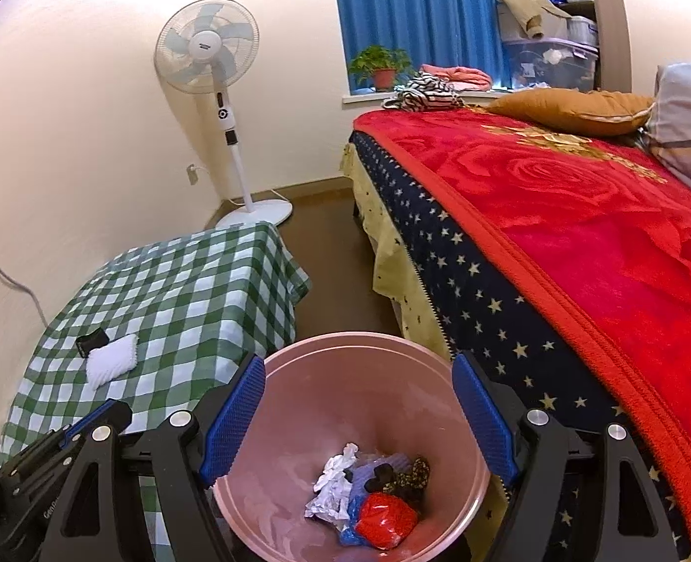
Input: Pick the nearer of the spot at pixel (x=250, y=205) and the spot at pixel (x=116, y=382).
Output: The spot at pixel (x=116, y=382).
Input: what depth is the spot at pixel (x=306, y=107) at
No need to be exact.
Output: Roughly 1329mm.
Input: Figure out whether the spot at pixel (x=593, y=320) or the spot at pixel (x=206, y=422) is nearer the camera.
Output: The spot at pixel (x=206, y=422).
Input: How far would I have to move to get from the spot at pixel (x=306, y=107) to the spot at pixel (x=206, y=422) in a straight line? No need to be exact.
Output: Roughly 1555mm.
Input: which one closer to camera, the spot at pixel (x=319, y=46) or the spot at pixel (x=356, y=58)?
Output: The spot at pixel (x=319, y=46).
